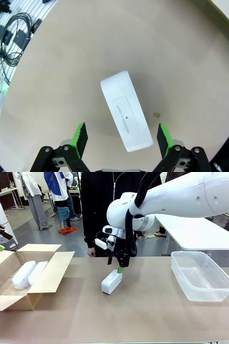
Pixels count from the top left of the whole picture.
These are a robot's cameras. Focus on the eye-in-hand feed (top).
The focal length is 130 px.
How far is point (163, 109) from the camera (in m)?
0.261
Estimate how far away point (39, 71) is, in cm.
27.7
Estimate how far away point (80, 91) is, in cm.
27.2
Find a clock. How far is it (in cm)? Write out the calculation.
Position in the image: (125, 111)
Edges: (112, 117), (141, 107)
Apparent span = √((141 − 112)² + (117 − 107)²) = 31 px
Real span ≈ 4.7 cm
Distance = focal length × real span ÷ apparent span = 130 × 4.7 ÷ 31 = 19.7 cm
